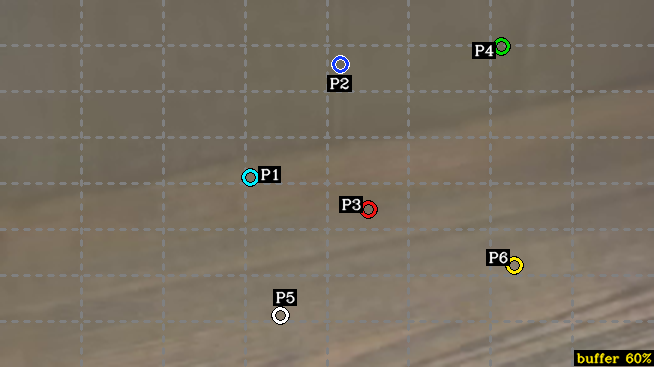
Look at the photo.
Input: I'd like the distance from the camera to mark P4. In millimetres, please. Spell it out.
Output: six hundred sixty-six millimetres
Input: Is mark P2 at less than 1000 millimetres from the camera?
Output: yes
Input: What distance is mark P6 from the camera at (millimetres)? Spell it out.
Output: four hundred seventy-seven millimetres
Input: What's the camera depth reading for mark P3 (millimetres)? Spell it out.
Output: five hundred forty-seven millimetres
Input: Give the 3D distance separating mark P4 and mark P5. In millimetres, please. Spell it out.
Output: three hundred twenty millimetres
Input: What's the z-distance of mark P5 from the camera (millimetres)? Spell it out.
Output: four hundred forty millimetres
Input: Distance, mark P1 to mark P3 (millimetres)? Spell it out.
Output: one hundred two millimetres
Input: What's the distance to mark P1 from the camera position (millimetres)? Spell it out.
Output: six hundred five millimetres
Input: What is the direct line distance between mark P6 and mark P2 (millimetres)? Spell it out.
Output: two hundred twenty-one millimetres
